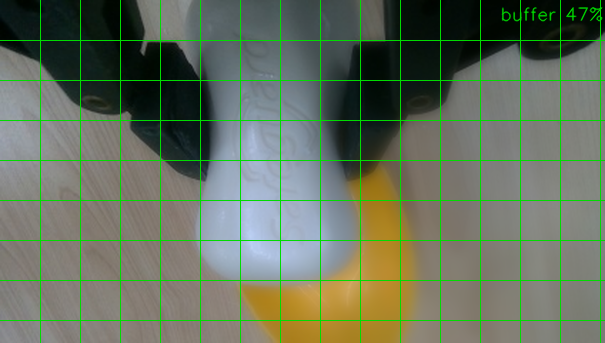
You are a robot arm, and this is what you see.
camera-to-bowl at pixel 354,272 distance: 15.4 cm.
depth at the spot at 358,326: 15.0 cm.
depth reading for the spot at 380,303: 14.6 cm.
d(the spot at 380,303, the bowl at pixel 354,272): 1.8 cm.
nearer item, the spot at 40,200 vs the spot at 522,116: The spot at 522,116.
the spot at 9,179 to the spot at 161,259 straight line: 10.6 cm.
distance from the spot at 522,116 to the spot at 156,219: 21.6 cm.
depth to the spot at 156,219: 19.0 cm.
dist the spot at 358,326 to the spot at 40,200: 20.5 cm.
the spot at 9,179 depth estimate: 19.1 cm.
